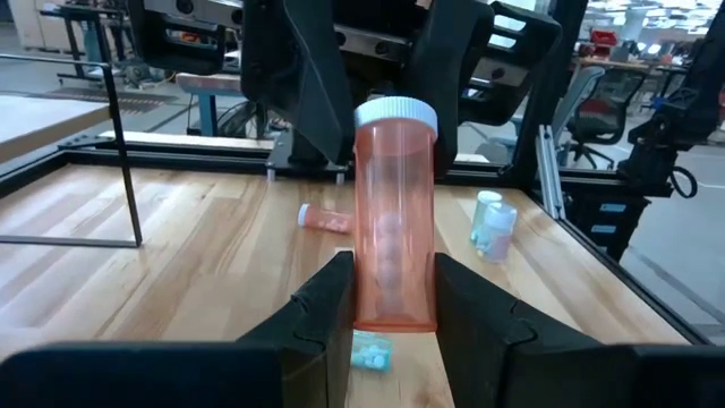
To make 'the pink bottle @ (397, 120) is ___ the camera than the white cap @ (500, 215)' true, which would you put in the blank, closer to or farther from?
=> closer to
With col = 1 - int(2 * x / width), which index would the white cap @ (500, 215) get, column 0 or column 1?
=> column 0
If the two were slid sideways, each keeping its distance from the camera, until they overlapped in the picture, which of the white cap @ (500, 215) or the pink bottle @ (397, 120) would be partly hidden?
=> the white cap
